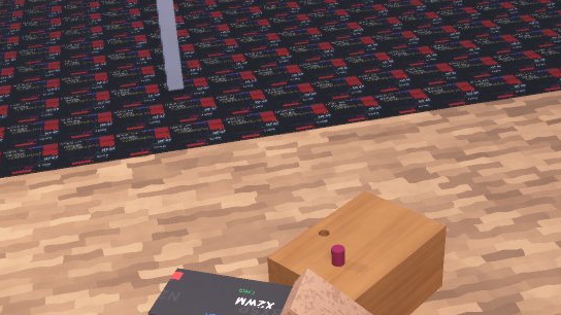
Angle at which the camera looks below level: 30 deg
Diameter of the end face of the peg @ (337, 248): 0.4 in
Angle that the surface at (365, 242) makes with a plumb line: 90 deg
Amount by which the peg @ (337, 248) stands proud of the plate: 0.5 in
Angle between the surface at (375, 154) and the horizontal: 0 deg
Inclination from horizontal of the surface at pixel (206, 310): 0 deg
